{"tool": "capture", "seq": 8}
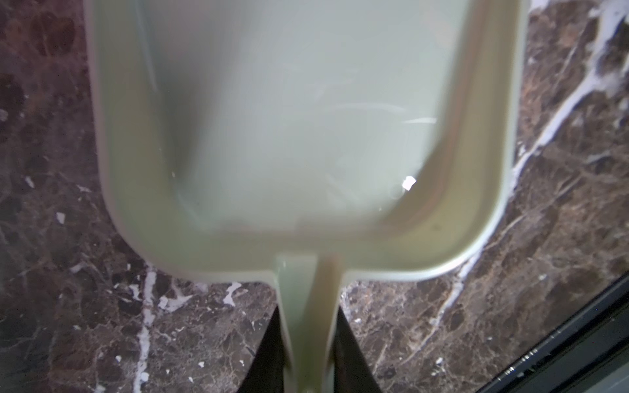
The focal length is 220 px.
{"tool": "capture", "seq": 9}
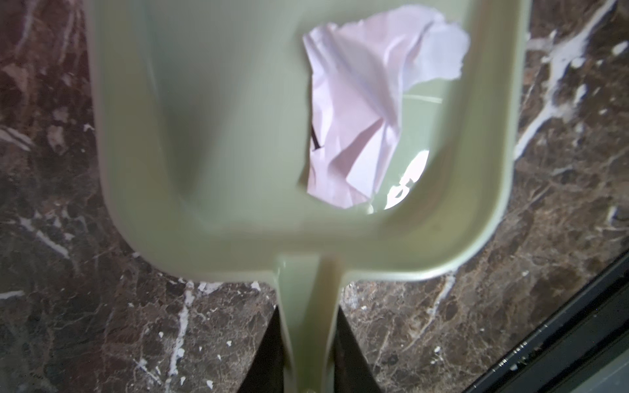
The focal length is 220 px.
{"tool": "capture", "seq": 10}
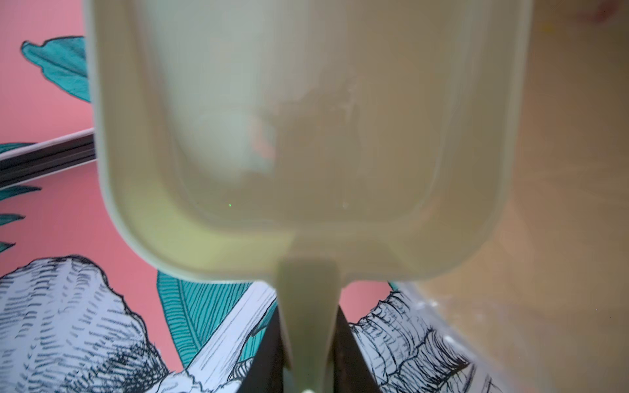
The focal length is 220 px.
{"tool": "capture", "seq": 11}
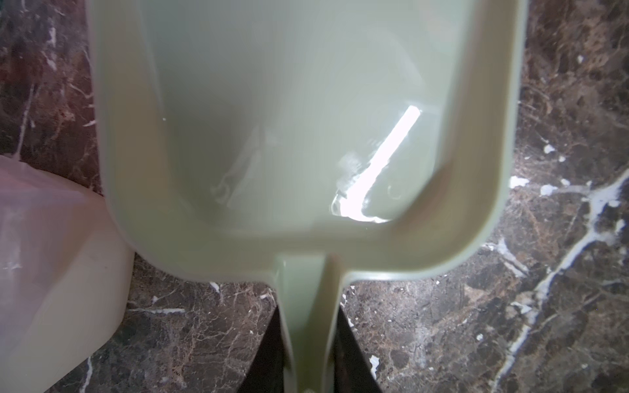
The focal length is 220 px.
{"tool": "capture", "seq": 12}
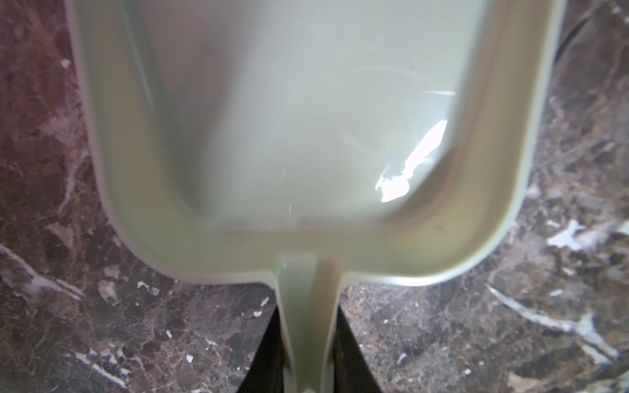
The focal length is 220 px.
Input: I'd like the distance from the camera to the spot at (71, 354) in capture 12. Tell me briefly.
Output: Looks like 14.6 cm.
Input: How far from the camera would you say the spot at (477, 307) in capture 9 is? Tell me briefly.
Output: 15.3 cm.
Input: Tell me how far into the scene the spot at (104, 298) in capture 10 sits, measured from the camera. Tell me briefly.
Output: About 34.6 cm.
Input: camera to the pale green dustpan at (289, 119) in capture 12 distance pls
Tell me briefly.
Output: 8.3 cm from the camera.
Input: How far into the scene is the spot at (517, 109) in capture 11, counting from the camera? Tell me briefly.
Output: 15.9 cm, roughly.
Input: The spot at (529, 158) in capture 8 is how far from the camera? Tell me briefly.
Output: Roughly 10.5 cm.
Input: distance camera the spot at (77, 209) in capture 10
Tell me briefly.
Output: Somewhere near 38.1 cm.
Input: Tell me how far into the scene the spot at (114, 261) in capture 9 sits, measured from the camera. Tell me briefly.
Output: Somewhere near 15.8 cm.
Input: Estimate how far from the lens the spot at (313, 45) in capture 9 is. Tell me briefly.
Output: Estimated at 7.9 cm.
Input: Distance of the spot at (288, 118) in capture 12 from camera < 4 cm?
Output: Nope.
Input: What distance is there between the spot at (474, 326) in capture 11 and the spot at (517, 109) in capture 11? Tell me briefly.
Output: 16.2 cm or so.
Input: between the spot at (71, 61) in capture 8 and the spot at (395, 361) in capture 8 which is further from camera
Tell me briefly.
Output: The spot at (395, 361) in capture 8, by depth.
